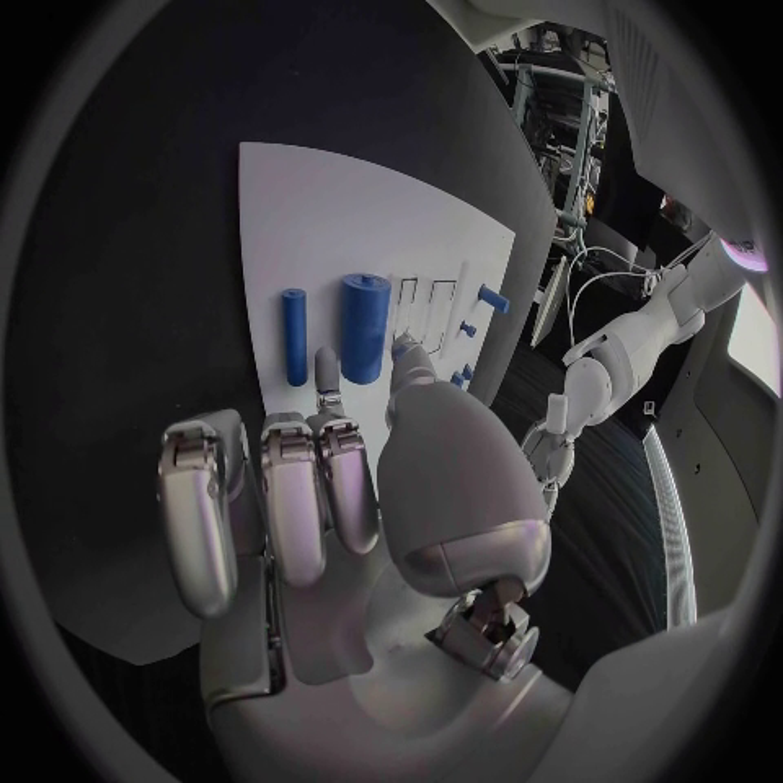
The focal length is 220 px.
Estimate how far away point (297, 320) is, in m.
0.118
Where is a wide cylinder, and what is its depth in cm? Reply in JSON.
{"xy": [366, 323], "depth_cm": 13.9}
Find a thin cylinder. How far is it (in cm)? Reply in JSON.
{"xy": [294, 335], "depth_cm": 12.1}
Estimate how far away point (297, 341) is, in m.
0.124
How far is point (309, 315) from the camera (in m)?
0.139
